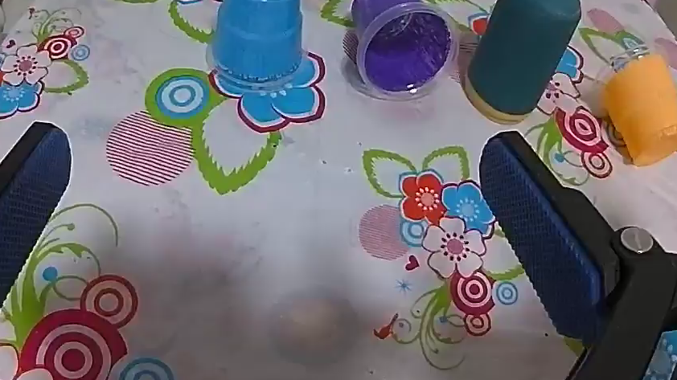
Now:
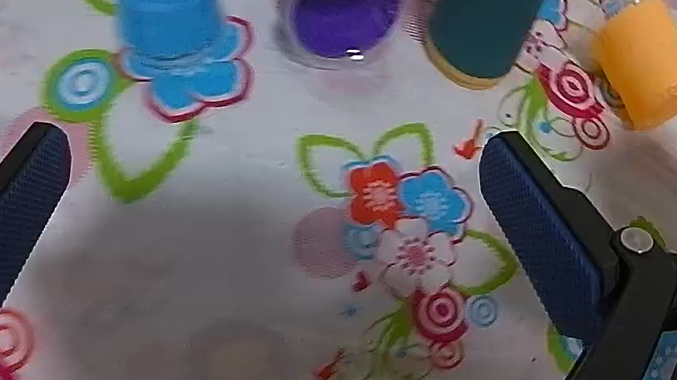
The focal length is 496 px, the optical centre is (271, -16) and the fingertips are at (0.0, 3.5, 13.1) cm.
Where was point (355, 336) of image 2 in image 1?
[406, 305]
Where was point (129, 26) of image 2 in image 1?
[226, 51]
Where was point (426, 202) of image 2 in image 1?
[463, 207]
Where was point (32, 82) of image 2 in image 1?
[135, 91]
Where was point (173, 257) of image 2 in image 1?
[262, 237]
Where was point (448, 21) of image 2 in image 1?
[483, 67]
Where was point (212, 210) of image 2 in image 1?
[294, 202]
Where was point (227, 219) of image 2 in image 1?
[305, 210]
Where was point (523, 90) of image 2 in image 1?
[542, 127]
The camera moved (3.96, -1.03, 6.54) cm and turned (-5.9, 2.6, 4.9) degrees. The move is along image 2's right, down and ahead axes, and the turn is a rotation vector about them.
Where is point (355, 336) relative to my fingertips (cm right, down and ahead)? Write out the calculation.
Match in image 1: (406, 305)
Lens distortion: large, but it mostly cancels out here
Without the rotation = (406, 305) rotated by (5.9, -2.6, -4.9) degrees = (398, 223)
Disparity in y = 223 - 336 = -113 px
Pixels from centre = 223 - (-16) = 239 px
Depth = (focal length * move down - pixels from centre * move ahead) / disparity = (496 * (-1.03) - 239 * 6.54) / (-113) = (-510.88 - 1563.06) / (-113) = -2073.94 / (-113) = 18.4 cm
Right of the camera: about 3.8 cm
Down from the camera: about 16.2 cm
From the fingertips = (right, down, depth) - fingertips = (3.8, 16.2, 18.4) - (0.0, 3.5, 13.1) = (3.8, 12.7, 5.3) cm
Between the fingers? no
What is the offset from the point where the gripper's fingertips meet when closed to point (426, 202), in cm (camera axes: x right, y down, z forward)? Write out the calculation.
Match in image 1: (463, 207)
Lens distortion: too large to triangulate
Depth: about 23.0 cm
Right of the camera: about 8.0 cm
Down from the camera: about 11.3 cm
From the fingertips = (right, down, depth) - fingertips = (8.0, 11.3, 23.0) - (0.0, 3.5, 13.1) = (8.0, 7.8, 9.9) cm
Between the fingers? no
